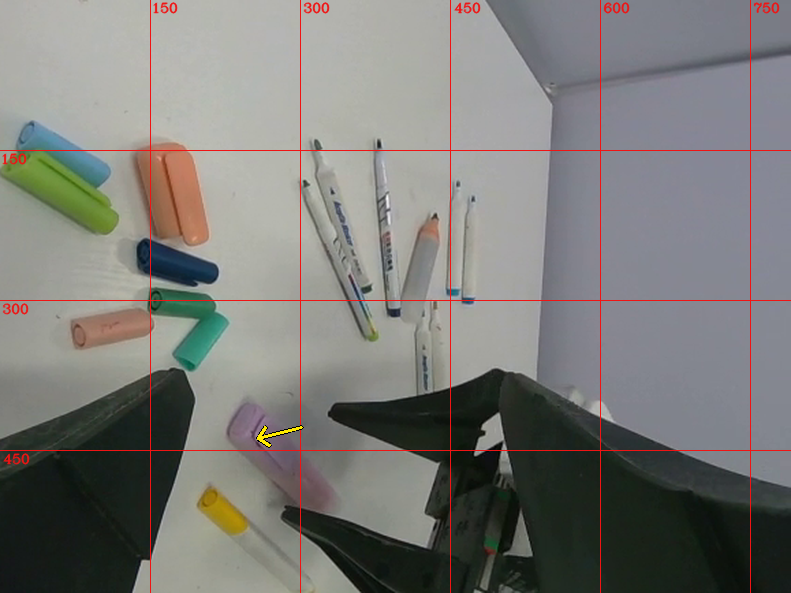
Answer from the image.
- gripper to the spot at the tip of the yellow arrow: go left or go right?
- Left
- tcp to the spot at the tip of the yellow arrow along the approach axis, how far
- 4.9 cm
